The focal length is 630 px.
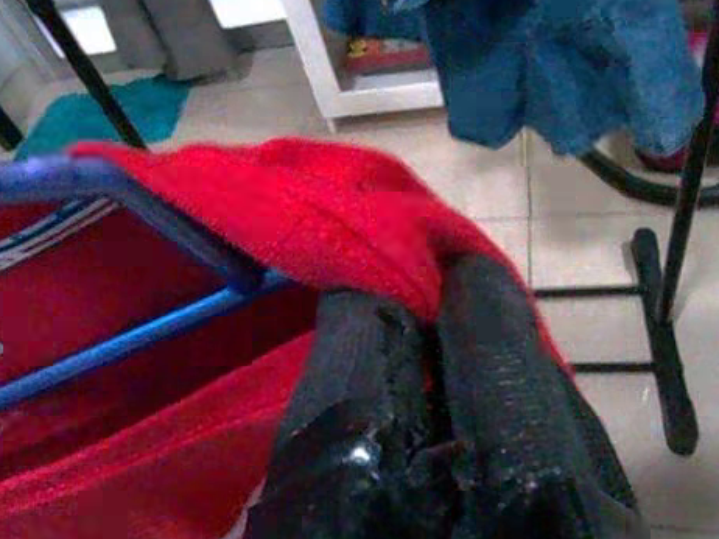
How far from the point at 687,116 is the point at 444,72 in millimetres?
236

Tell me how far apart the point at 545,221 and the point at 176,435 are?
3.293ft

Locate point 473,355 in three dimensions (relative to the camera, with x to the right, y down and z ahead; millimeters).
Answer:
(12, 9, 66)

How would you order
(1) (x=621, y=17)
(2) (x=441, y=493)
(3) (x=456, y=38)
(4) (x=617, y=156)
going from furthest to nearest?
(4) (x=617, y=156), (3) (x=456, y=38), (1) (x=621, y=17), (2) (x=441, y=493)

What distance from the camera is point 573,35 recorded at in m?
0.461

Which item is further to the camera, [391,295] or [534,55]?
[534,55]

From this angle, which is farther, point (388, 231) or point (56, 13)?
point (56, 13)

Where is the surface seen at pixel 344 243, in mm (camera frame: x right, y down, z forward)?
(-2, -3, 74)

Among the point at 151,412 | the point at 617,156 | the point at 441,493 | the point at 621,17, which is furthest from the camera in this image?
the point at 617,156

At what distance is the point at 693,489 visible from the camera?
2.524 ft

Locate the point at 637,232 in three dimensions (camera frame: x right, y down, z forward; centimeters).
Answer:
(43.7, -5.8, 96.8)

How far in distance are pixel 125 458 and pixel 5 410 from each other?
33 mm

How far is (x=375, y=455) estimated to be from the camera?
5.9 centimetres

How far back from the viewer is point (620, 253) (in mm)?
992

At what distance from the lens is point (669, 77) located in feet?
1.430

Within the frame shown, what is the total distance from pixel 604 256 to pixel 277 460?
1016 millimetres

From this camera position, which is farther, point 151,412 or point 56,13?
point 56,13

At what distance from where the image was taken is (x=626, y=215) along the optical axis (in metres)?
1.033

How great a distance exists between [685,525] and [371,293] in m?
0.837

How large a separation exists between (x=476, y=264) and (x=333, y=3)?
647 millimetres

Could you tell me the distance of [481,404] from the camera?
0.202 feet

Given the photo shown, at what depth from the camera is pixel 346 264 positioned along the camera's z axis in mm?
74

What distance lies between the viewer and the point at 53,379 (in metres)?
0.140
